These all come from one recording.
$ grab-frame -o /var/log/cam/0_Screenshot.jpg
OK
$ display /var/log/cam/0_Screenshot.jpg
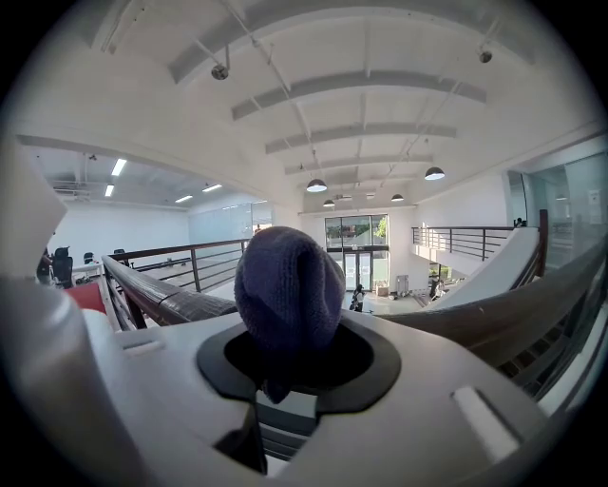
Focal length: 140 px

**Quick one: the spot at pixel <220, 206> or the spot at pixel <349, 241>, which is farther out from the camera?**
spot at pixel <349, 241>

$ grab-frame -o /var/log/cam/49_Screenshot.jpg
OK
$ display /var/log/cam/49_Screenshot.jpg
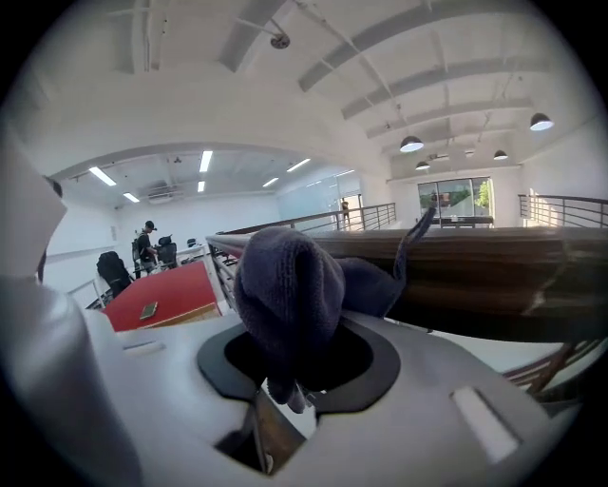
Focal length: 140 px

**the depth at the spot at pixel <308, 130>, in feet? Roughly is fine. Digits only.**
7

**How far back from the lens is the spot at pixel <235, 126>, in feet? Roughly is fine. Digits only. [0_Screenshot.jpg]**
8

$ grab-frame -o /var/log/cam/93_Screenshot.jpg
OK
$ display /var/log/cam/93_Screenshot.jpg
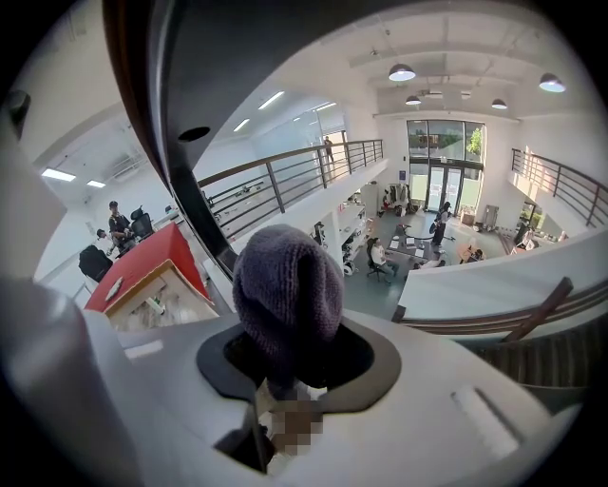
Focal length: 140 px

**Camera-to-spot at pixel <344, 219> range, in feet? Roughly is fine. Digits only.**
13

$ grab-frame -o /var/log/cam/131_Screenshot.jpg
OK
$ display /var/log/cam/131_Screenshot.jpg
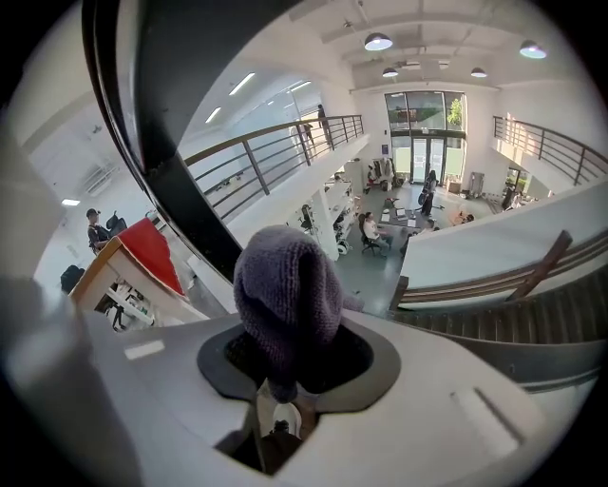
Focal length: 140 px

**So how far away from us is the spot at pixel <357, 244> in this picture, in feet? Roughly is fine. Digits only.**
13

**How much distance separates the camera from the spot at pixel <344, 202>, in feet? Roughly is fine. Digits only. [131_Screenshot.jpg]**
13

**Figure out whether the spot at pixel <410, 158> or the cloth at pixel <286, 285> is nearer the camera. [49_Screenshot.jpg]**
cloth at pixel <286, 285>

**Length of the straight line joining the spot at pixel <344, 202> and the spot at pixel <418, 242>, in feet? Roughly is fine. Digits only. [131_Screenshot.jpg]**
10

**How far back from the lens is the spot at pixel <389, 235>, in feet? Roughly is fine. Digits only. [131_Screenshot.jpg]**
11

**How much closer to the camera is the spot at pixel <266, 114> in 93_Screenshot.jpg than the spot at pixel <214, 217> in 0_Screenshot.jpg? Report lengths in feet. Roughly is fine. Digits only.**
4

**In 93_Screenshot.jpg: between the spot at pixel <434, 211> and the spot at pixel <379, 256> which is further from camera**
spot at pixel <434, 211>

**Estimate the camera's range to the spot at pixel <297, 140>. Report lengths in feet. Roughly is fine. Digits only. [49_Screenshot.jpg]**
7

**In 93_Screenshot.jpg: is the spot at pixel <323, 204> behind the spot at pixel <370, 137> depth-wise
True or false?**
False.

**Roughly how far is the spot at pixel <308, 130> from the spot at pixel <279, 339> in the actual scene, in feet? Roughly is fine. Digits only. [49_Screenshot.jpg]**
10

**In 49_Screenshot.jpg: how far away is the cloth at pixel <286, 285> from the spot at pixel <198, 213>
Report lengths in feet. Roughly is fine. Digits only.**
24

